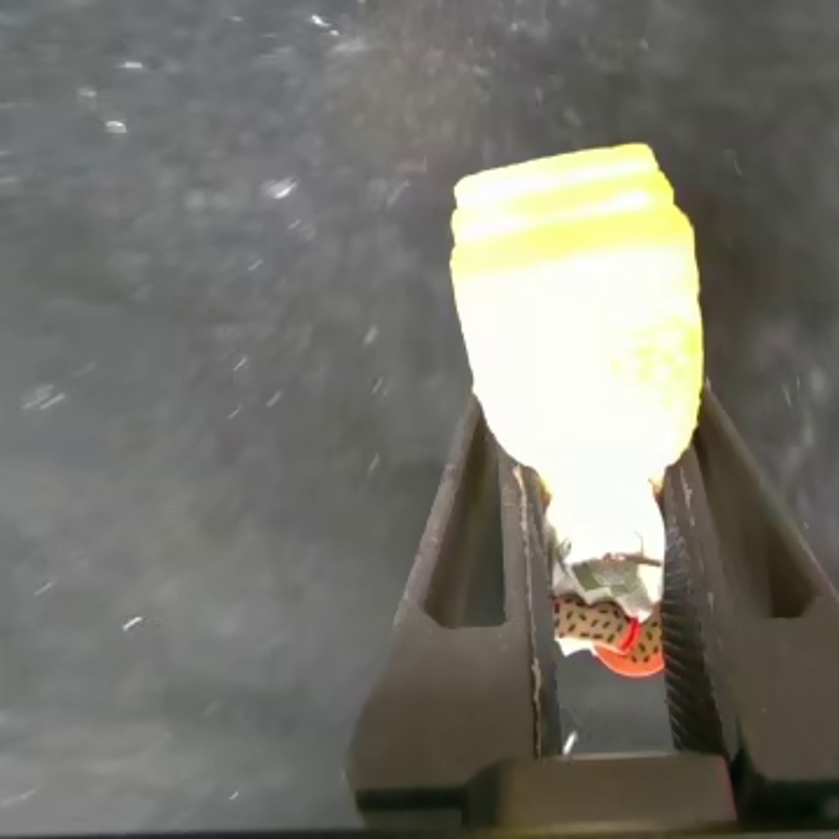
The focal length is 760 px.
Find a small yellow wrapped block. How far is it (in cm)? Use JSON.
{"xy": [576, 304], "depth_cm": 8.2}
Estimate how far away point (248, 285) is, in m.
0.16
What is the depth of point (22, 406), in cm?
16.5
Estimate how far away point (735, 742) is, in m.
0.07
